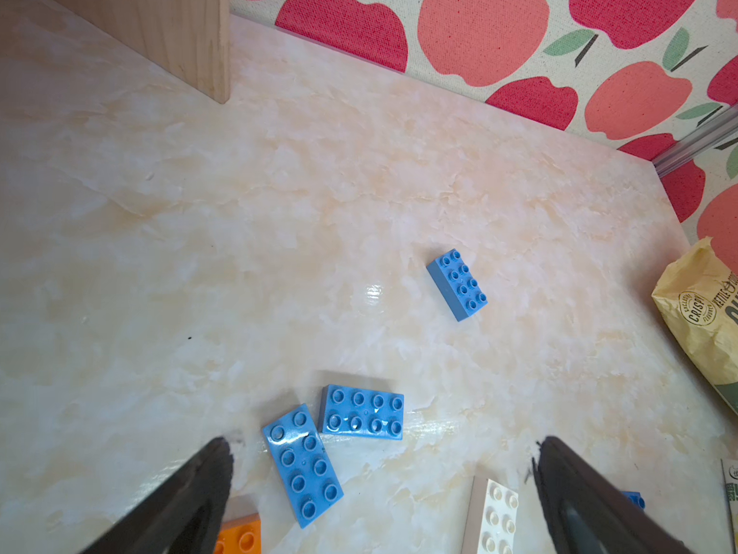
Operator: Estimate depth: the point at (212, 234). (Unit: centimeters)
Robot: Around 27.9 cm.
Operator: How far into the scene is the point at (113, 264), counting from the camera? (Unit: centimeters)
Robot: About 24.7 cm from the camera.
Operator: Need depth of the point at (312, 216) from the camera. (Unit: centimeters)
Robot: That's 31.7 cm.
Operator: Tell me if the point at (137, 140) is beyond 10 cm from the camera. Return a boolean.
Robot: True
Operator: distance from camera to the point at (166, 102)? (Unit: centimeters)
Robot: About 30.8 cm.
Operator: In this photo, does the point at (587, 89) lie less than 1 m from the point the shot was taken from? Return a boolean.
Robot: True
